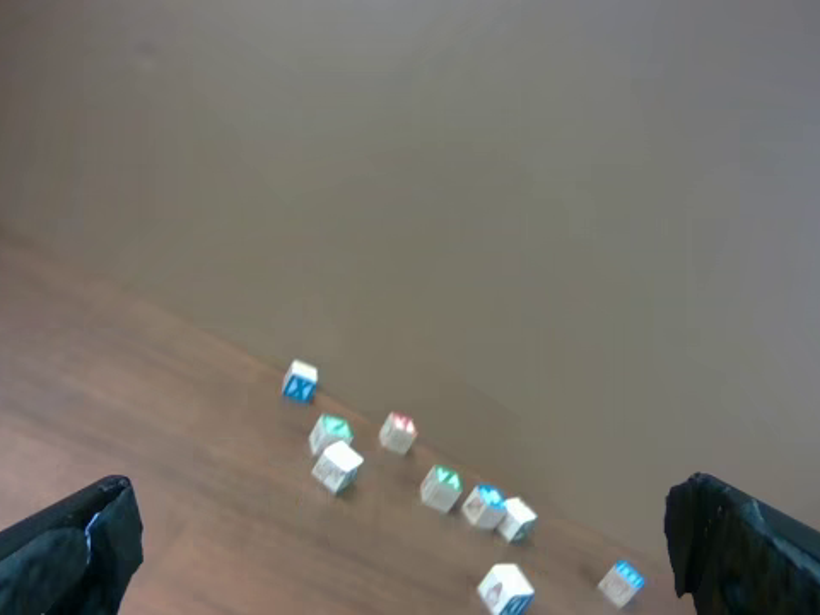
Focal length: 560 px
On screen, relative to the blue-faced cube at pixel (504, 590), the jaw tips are higher.
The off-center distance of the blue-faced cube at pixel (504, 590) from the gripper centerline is 7.7 centimeters right.
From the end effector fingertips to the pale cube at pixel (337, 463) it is 41.9 centimeters.
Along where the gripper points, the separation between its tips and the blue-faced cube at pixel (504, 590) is 24.0 centimeters.
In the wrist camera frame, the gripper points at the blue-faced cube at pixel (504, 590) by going down.
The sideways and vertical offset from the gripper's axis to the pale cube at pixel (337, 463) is 6.8 centimeters left and 27.0 centimeters down.
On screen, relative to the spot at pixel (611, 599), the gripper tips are higher.
